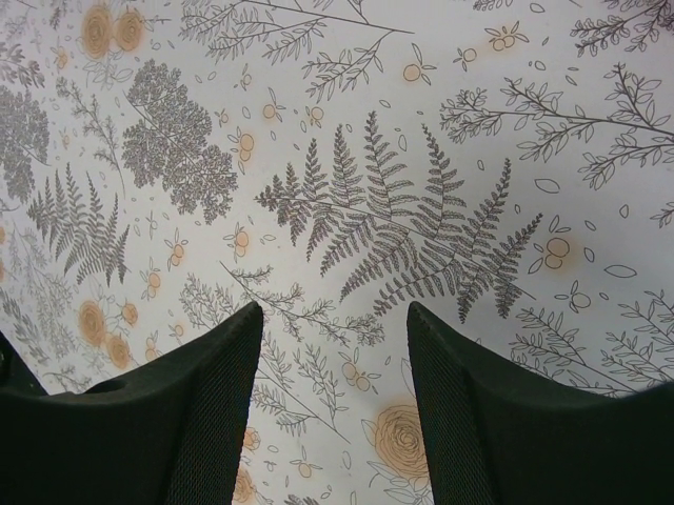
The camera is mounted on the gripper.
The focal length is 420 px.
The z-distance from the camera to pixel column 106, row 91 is 32 centimeters.
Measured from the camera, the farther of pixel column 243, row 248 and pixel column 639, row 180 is pixel column 243, row 248.
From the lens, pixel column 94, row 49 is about 32 centimeters away.
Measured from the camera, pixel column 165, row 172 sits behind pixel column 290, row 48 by 6 centimeters.
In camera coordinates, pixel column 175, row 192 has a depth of 29 centimeters.
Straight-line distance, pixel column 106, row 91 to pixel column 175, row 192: 11 centimeters.
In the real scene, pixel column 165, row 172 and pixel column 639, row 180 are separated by 28 centimeters, point to point.
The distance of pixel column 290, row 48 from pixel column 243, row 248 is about 12 centimeters.
